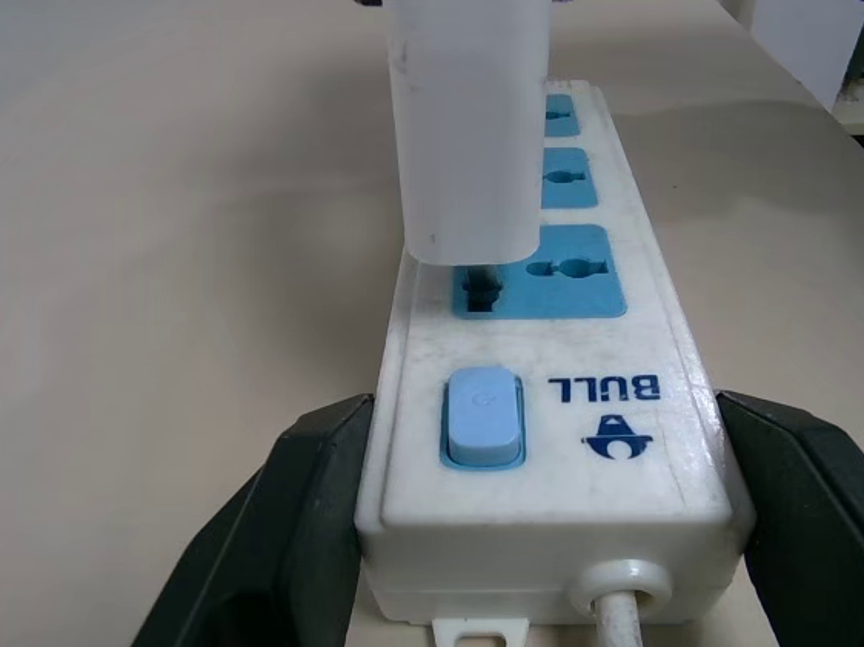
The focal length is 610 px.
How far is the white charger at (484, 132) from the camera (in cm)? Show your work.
Physical size ≈ 2.1 cm
Endpoints: (395, 132), (543, 132)
Apparent size = 543 - 395 = 148 px
Distance = focal length * physical size / apparent size = 610 * 2.1 / 148 = 8.7 cm
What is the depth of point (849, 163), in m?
0.217
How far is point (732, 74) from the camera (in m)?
0.272
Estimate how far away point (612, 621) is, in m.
0.086
